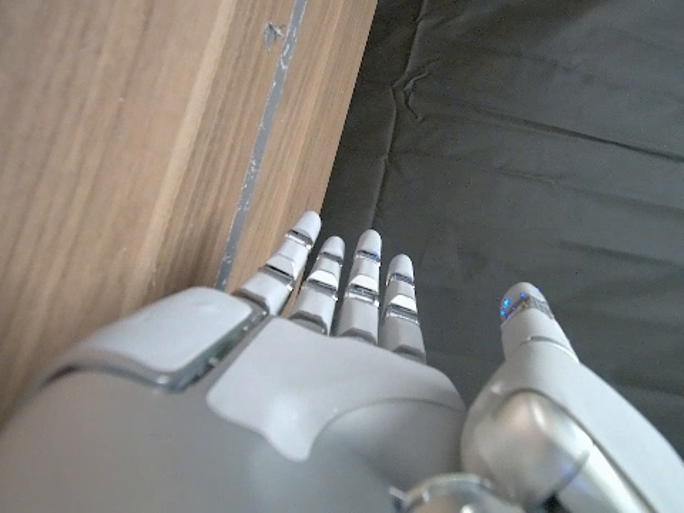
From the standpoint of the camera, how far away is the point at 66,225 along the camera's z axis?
0.125 metres

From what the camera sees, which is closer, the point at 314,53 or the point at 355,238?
the point at 314,53

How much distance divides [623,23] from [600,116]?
6.55 inches

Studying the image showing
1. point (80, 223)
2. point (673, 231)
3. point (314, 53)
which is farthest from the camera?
point (673, 231)

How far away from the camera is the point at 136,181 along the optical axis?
0.488ft

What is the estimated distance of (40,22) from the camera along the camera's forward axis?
10.4 cm

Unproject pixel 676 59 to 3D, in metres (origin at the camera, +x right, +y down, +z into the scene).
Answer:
(0.591, -0.323, 0.496)

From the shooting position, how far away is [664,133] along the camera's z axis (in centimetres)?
48.6

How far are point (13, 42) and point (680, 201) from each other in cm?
76.7

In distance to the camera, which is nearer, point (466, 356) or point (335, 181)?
point (466, 356)

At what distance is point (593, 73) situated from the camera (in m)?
0.509

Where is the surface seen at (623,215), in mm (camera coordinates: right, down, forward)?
(479, -64, 481)

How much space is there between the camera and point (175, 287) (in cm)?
19.5

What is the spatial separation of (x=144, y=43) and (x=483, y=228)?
1.585 feet

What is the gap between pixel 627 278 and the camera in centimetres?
47.4

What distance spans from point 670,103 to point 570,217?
0.870ft

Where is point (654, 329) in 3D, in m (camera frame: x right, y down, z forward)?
(0.528, 0.114, 0.465)

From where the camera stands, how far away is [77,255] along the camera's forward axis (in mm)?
132

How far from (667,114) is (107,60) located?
0.762m

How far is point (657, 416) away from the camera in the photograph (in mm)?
458

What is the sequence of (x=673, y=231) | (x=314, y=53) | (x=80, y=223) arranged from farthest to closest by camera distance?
(x=673, y=231) → (x=314, y=53) → (x=80, y=223)

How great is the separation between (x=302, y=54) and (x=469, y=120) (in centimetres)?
35.3

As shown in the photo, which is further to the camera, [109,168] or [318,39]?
[318,39]
